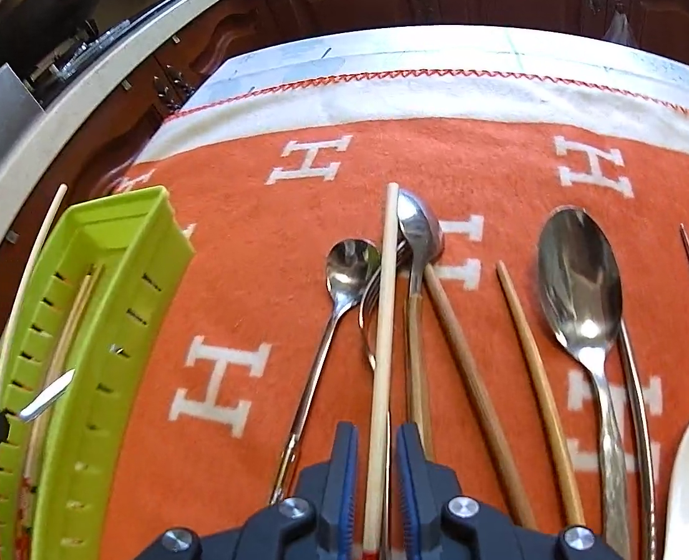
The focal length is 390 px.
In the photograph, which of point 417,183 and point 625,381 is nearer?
point 625,381

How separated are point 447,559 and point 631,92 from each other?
341 mm

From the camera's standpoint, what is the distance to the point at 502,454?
115 mm

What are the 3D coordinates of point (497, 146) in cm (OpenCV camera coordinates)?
(8.8, -8.2, 20.4)

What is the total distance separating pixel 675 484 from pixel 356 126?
10.33 inches

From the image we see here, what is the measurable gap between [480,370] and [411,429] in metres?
0.046

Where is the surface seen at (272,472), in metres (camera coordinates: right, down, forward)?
(-0.030, 0.076, 0.137)

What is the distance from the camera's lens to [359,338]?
160 millimetres

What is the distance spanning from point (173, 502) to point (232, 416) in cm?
5.1

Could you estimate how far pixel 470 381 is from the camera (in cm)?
13.3

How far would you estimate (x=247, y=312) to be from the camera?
183 mm

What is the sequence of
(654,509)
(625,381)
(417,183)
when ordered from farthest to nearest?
(417,183)
(625,381)
(654,509)

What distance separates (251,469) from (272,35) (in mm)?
849

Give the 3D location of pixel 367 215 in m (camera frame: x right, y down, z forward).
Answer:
(0.012, -0.034, 0.196)

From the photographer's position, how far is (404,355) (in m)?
0.151

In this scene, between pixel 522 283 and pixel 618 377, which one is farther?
pixel 522 283

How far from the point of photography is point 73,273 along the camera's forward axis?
0.753 ft

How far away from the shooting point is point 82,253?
235 millimetres

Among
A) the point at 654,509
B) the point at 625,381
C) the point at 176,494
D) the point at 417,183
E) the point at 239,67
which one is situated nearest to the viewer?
the point at 654,509

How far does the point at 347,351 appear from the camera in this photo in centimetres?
15.8

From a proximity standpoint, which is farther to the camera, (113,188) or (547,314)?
(113,188)

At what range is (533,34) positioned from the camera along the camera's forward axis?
299 mm

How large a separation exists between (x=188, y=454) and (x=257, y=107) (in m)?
0.271
